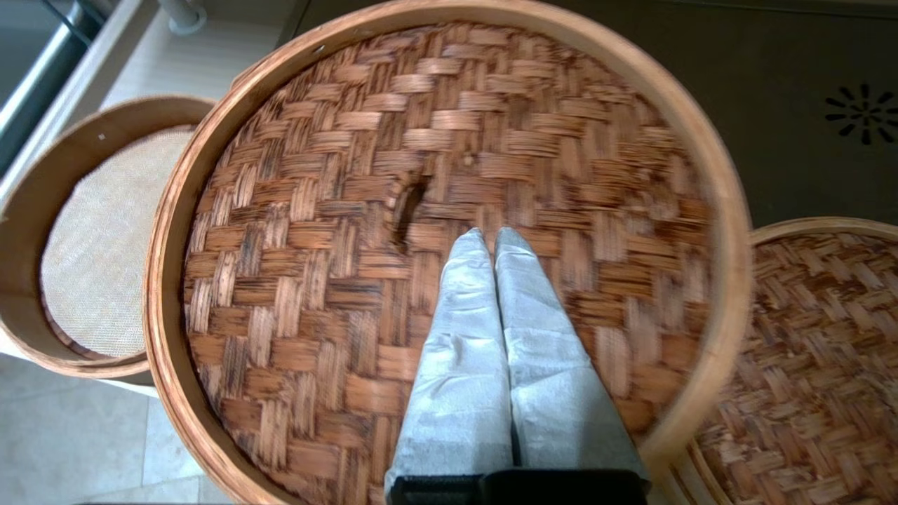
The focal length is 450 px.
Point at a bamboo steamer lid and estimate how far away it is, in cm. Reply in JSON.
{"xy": [416, 127], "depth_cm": 22.9}
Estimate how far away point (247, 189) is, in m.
0.235
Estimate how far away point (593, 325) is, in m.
0.186
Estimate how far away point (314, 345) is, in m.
0.200
